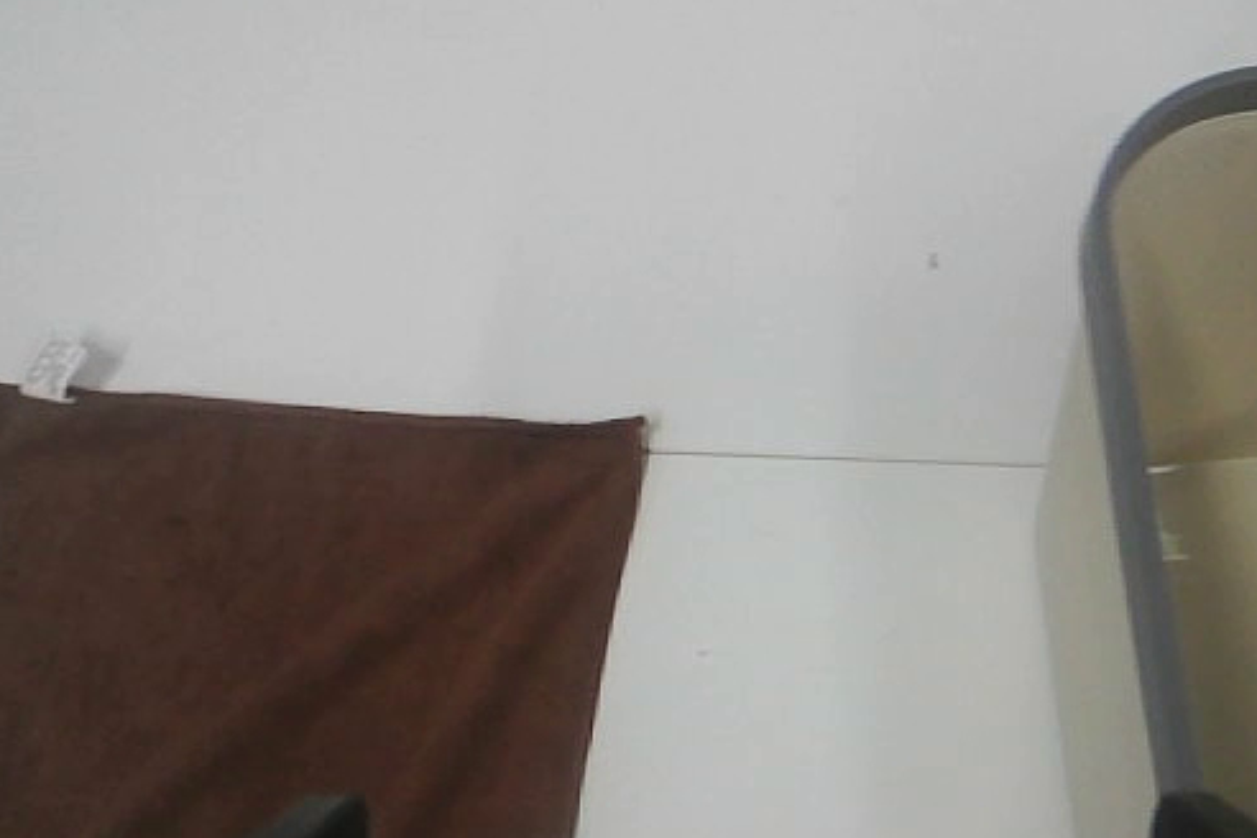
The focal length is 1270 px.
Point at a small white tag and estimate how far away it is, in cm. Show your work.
Location: (57, 358)
Edges: (43, 399), (66, 339)
Span in the image = √((66 - 43)² + (399 - 339)²) = 64 px
Physical span ≈ 2.8 cm
Distance from the camera = focal length · physical span / span in the image = 1270 · 2.8 / 64 = 55.6 cm
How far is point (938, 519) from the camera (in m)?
0.499
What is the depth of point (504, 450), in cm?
52.6
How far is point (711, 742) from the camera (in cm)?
48.2
